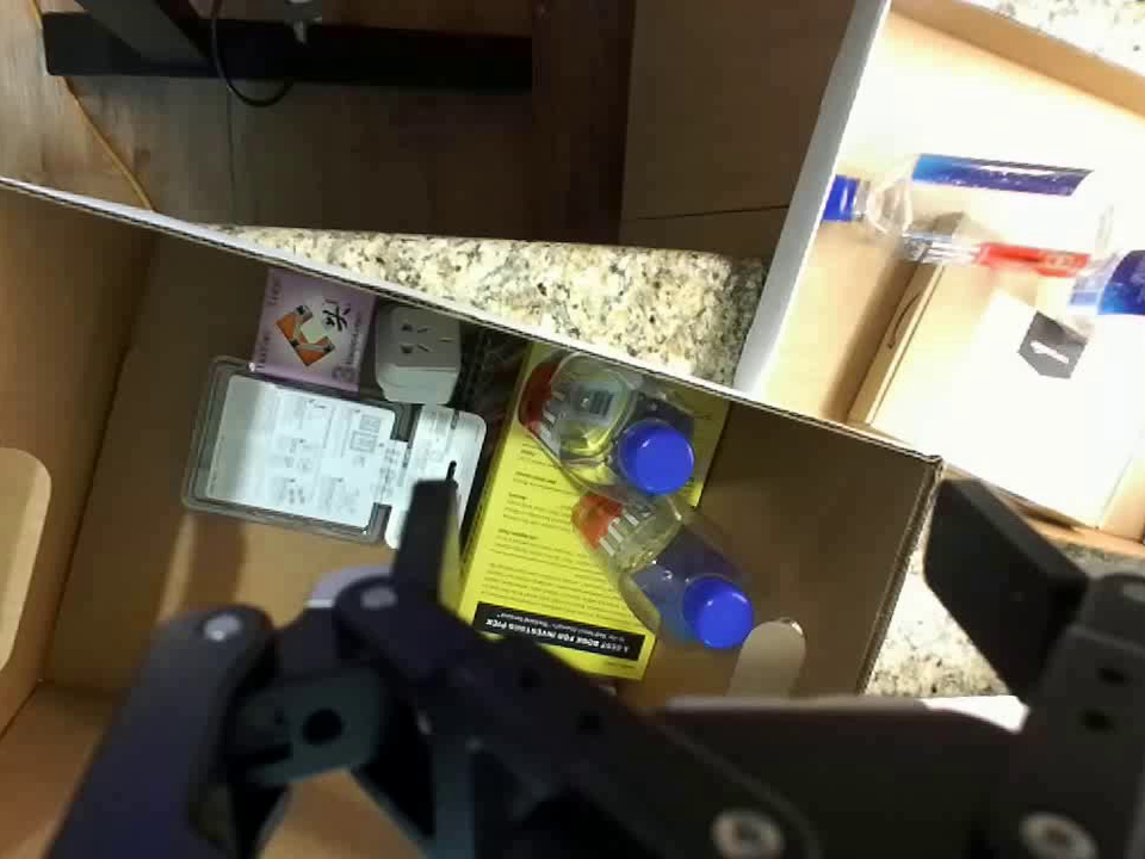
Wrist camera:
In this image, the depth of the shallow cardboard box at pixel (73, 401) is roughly 44 centimeters.
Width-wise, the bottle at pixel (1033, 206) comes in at 7 centimeters.
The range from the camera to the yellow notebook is 58 centimeters.
